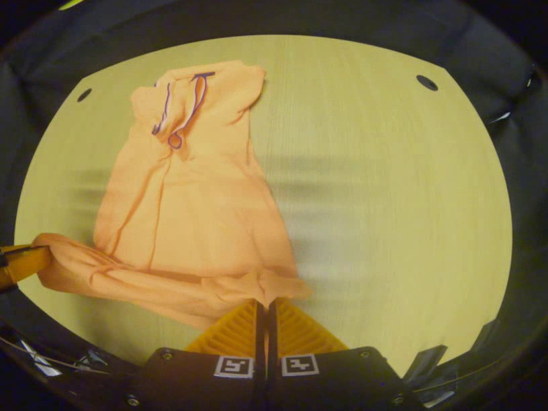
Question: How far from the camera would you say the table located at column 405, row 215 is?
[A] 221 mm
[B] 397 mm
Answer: A

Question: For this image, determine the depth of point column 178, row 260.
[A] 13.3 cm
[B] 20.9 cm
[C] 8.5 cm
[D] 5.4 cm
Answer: B

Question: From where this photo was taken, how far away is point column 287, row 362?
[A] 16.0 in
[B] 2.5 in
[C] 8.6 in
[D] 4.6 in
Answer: B

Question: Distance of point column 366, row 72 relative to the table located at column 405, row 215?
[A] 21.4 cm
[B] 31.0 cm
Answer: B

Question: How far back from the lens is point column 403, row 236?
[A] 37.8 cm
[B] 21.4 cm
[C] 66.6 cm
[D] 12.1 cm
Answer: B

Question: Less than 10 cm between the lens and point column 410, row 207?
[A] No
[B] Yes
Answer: A

